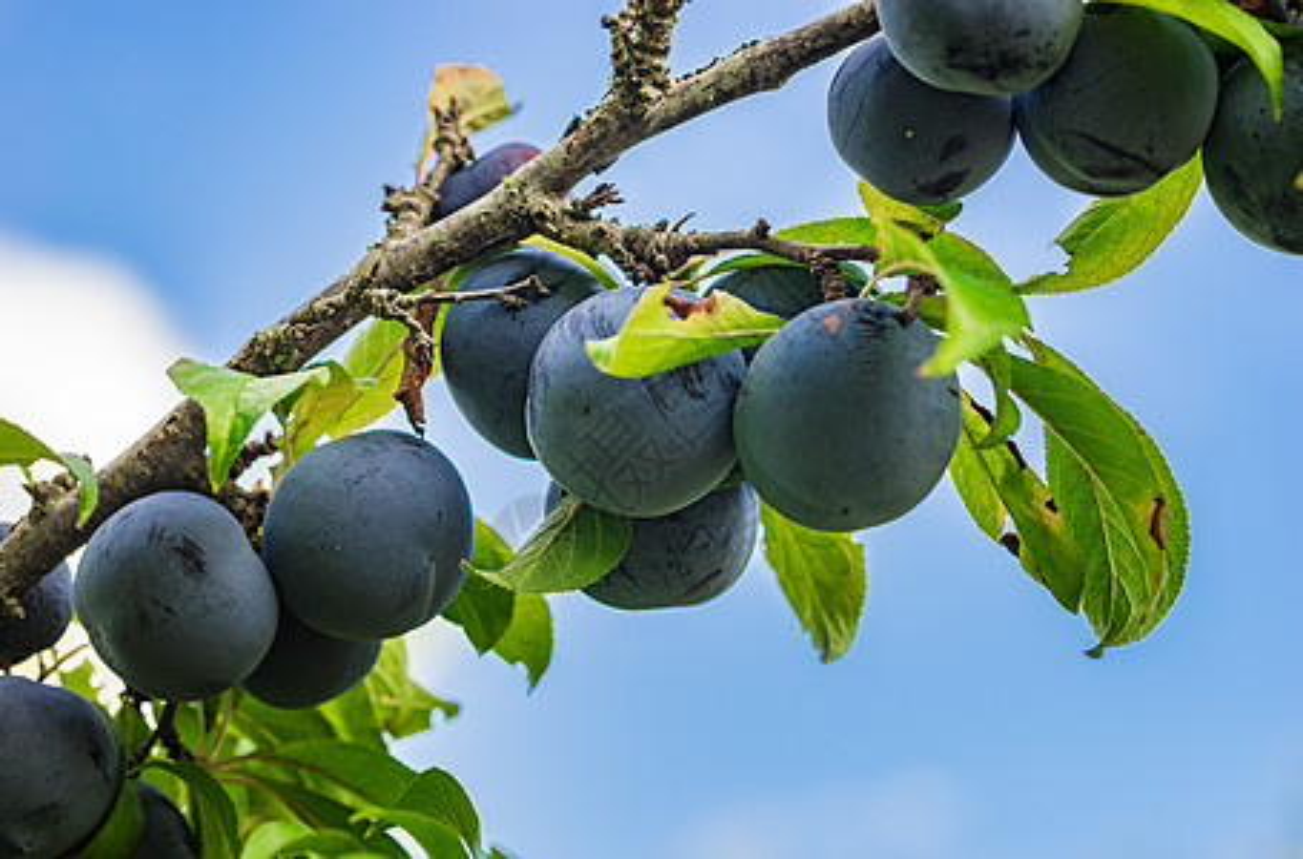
The true width of the blue plum at (x=628, y=419) is 0.031 m.
From the viewpoint of this photo, the green leaf at (x=1155, y=528) is 0.306 m away.
